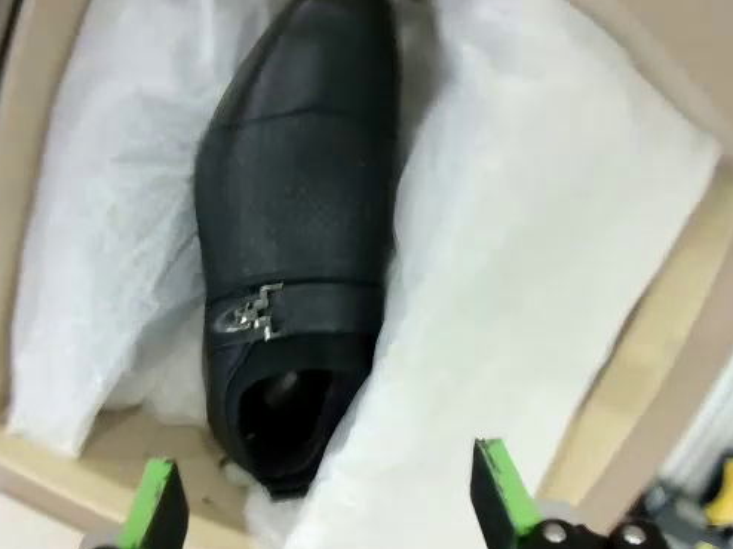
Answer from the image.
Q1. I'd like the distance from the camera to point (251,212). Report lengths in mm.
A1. About 251 millimeters.

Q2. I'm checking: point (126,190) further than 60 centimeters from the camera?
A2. No.

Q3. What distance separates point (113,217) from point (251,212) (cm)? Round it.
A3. About 8 centimeters.

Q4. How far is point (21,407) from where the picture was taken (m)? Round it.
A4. About 0.28 meters.

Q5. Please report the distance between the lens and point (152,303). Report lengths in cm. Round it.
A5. About 28 centimeters.

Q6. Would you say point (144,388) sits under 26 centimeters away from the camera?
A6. No.

